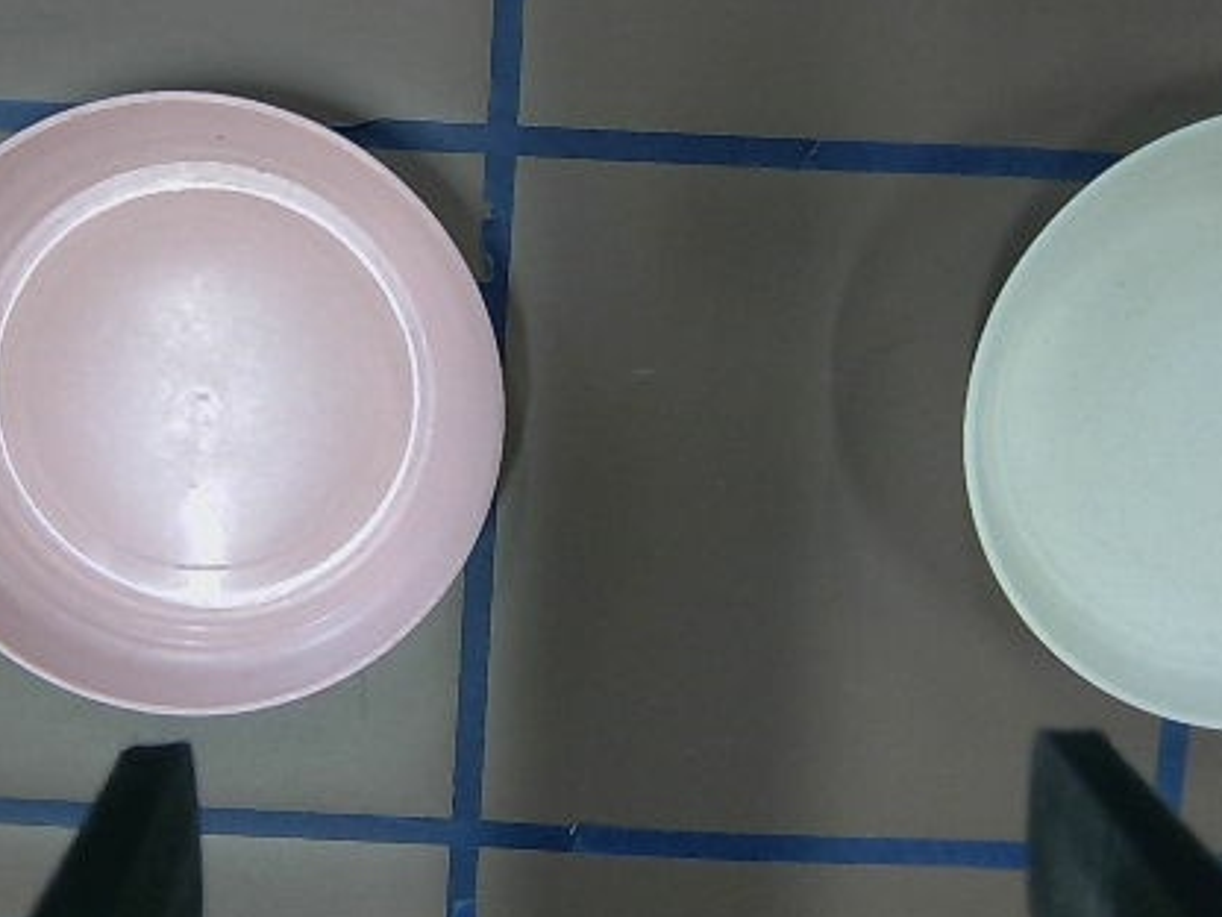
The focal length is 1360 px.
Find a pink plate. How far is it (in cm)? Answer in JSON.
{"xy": [189, 404], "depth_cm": 46.0}
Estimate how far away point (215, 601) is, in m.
0.466
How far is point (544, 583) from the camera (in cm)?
46.8
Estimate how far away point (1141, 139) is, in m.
0.447
